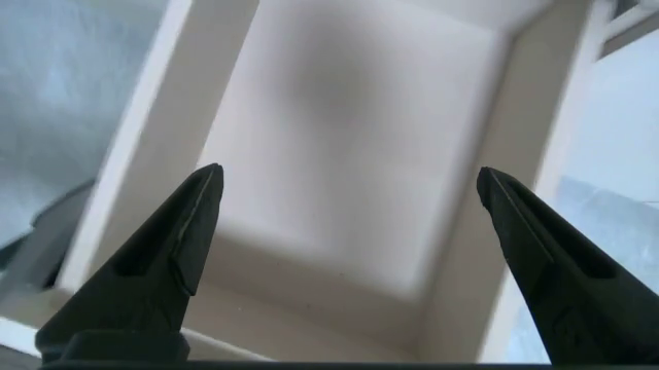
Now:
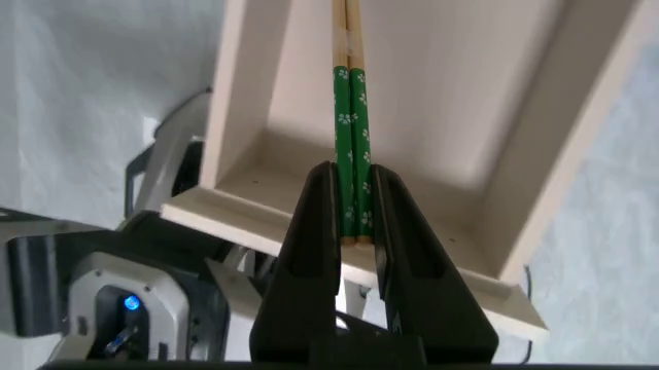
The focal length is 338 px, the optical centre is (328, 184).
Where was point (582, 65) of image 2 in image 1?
[511, 166]
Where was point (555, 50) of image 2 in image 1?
[480, 158]
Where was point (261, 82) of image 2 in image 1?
[177, 166]
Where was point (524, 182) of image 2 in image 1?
[471, 288]
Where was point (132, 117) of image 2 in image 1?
[14, 211]
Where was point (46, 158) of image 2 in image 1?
out of view
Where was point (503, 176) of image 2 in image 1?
[445, 284]
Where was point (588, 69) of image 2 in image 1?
[518, 168]
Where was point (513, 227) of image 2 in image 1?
[466, 344]
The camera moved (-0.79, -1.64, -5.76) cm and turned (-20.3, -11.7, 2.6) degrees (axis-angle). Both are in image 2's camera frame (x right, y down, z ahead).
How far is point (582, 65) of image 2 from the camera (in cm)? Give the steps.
Same point in image 1: (511, 166)
Lens distortion: small
Without the rotation = (511, 166) rotated by (20.3, 11.7, -2.6) degrees = (635, 11)
Disparity in y = 11 - 65 = -54 px
Pixels from centre = 11 - 184 = -173 px
Depth = (focal length * move down - pixels from centre * move ahead) / disparity = (338 * (-1.64) - (-173) * (-5.76)) / (-54) = (-554.32 - 996.48) / (-54) = -1550.8 / (-54) = 28.7 cm
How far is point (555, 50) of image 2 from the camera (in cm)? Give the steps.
Same point in image 1: (480, 158)
Lens distortion: small
Without the rotation = (480, 158) rotated by (20.3, 11.7, -2.6) degrees = (592, 4)
Disparity in y = 4 - 50 = -46 px
Pixels from centre = 4 - 184 = -180 px
Depth = (focal length * move down - pixels from centre * move ahead) / disparity = (338 * (-1.64) - (-180) * (-5.76)) / (-46) = (-554.32 - 1036.8) / (-46) = -1591.12 / (-46) = 34.6 cm
